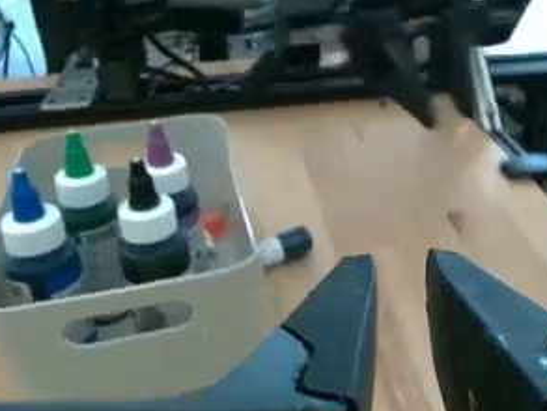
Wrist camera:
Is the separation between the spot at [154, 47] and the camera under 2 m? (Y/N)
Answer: Y
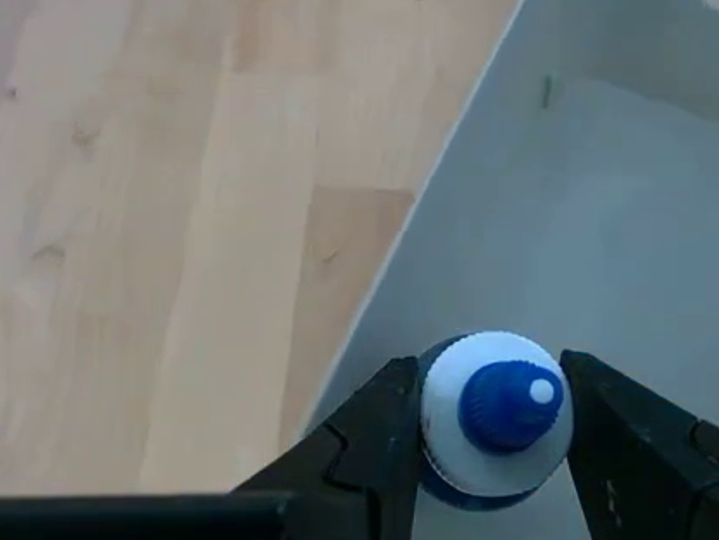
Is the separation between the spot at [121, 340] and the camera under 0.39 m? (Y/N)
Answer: Y
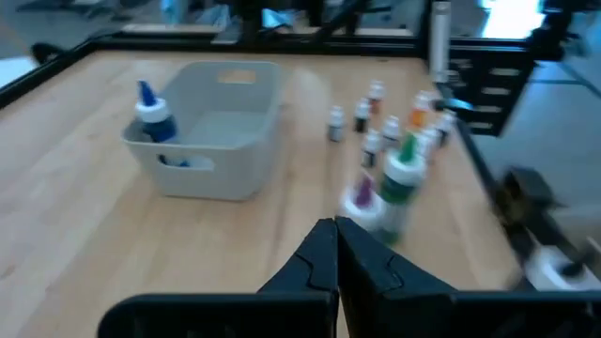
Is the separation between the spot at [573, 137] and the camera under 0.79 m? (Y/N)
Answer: N
